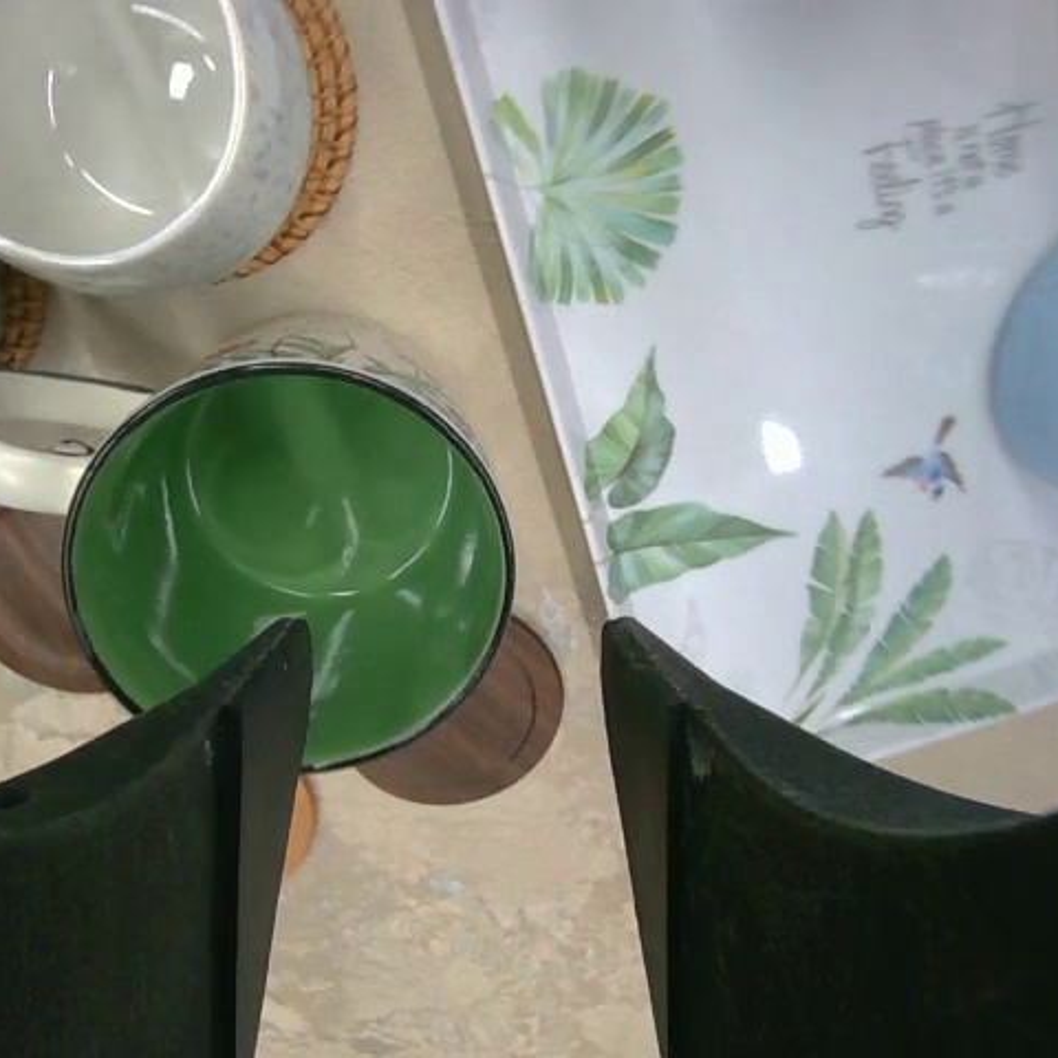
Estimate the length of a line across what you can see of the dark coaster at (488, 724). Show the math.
Actual size ~ 8.3 cm
Edges: (408, 801), (556, 662)
Size in the image = sqrt((556 - 408)**2 + (801 - 662)**2) = 203 px
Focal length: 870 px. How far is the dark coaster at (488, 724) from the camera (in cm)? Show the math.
Distance from the camera = focal length * actual size / size in the image = 870 * 8.3 / 203 = 35.6 cm
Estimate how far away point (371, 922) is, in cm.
37.6
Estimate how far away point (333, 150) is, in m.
0.267
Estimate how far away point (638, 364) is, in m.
0.297
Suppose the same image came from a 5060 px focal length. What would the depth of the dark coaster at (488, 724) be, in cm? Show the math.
Distance from the camera = focal length * actual size / size in the image = 5060 * 8.3 / 203 = 206.9 cm
